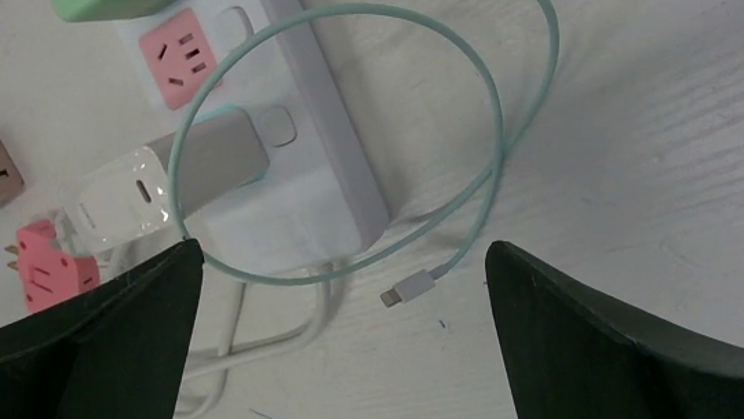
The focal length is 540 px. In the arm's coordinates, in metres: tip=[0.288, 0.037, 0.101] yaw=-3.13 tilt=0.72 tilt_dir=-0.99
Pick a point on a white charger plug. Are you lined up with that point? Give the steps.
White charger plug: pixel (119, 204)
Going straight down, the gripper lands at: (438, 176)
Offset right in the picture ≈ -0.088 m
Offset up in the picture ≈ 0.001 m
Picture right, in the arm's axes = (cos(yaw), sin(yaw)) = (cos(-3.13), sin(-3.13)) = (-1.000, -0.012)
Picture up, in the arm's axes = (-sin(yaw), cos(yaw)) = (0.012, -1.000)
Move = offset right × picture right + offset up × picture up = -0.088 × (-1.000, -0.012) + 0.001 × (0.012, -1.000) = (0.088, 0.000) m
Goal = tip + move = (0.288, 0.037) + (0.088, 0.000) = (0.376, 0.037) m
Length of the move = √(0.088² + 0.000²) = 0.088 m
Lined up (within 0.02 m)? 0.088 ≥ 0.02, so no
